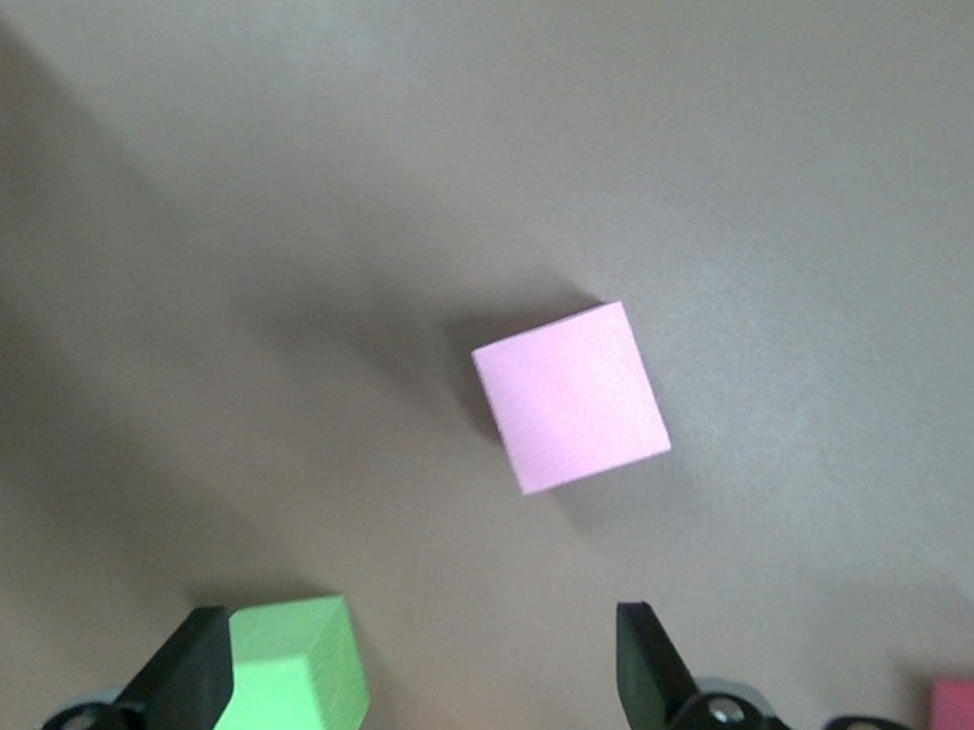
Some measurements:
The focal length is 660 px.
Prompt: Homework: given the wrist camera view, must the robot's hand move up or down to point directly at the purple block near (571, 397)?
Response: up

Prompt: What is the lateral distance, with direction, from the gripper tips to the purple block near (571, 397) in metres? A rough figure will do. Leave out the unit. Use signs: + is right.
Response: 0.05

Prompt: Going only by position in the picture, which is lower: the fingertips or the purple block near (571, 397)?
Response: the fingertips

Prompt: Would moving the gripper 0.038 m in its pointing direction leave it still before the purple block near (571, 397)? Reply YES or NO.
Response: YES

